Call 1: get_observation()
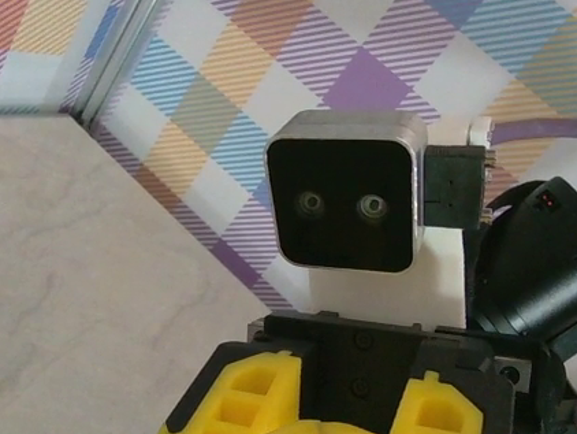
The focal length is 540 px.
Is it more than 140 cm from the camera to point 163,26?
no
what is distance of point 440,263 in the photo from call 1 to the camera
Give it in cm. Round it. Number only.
16
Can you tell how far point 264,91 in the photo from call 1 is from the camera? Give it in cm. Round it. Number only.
77
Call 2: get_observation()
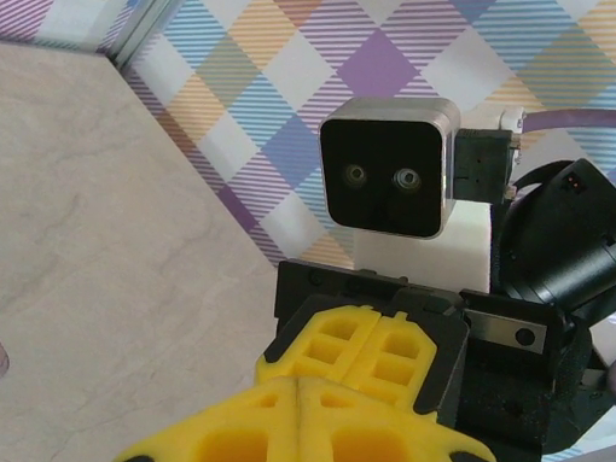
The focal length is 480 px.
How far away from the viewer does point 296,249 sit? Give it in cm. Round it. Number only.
80
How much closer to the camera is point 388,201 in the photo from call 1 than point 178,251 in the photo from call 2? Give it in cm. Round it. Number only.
45
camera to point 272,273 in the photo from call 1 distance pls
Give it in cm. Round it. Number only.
82
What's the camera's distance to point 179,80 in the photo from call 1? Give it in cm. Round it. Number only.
82
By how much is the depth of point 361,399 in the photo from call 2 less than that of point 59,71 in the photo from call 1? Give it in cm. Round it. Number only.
71
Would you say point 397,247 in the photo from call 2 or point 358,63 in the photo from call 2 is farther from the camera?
point 358,63 in the photo from call 2
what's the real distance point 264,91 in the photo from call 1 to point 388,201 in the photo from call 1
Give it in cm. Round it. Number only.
65
